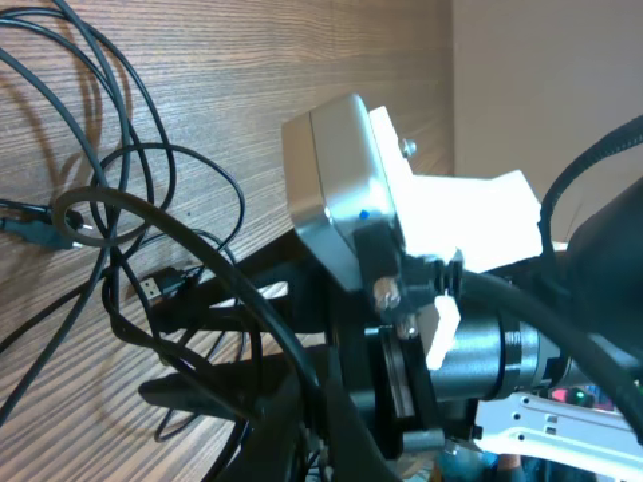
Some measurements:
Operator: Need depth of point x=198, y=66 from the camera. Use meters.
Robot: Its depth is about 0.297m.
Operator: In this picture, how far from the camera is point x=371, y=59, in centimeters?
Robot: Approximately 52.9cm.
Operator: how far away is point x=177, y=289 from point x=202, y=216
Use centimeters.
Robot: Looks like 5.7cm.
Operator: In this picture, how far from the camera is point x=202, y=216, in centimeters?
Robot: The camera is 31.3cm from point x=202, y=216.
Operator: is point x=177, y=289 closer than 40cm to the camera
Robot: yep
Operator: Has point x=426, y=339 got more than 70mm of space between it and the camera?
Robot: yep
